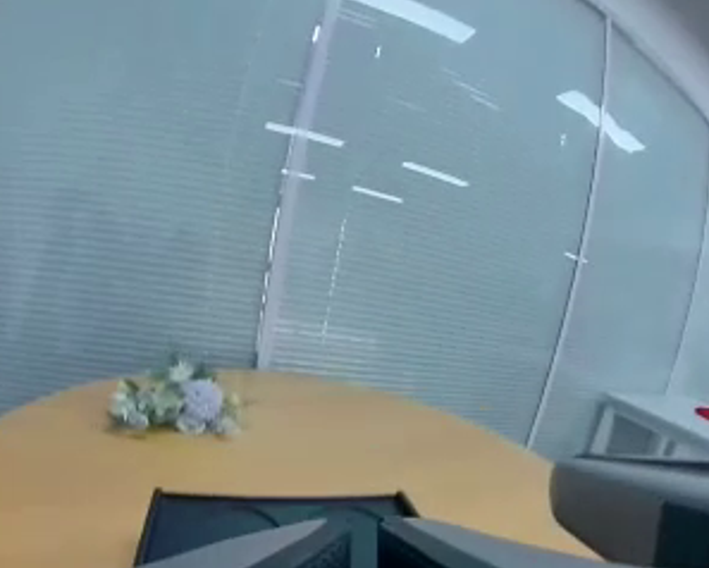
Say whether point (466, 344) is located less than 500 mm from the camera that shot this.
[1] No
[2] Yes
1
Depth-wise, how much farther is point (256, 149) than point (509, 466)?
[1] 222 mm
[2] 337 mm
2
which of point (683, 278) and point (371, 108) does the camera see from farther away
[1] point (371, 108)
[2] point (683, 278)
2
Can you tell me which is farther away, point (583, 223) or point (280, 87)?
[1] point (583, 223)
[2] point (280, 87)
1
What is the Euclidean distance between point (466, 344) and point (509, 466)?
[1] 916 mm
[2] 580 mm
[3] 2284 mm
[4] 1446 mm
2
